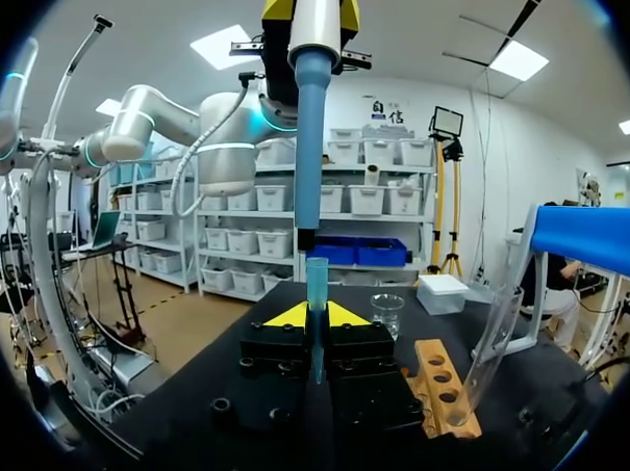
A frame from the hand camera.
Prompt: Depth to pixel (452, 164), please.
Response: 78.0 inches from the camera.

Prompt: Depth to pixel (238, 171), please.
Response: 12.5 inches from the camera.

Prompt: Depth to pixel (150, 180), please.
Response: 85.3 inches from the camera.

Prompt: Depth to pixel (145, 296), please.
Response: 75.4 inches from the camera.

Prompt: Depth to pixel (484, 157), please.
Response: 74.6 inches from the camera.

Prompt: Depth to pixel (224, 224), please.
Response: 99.8 inches from the camera.

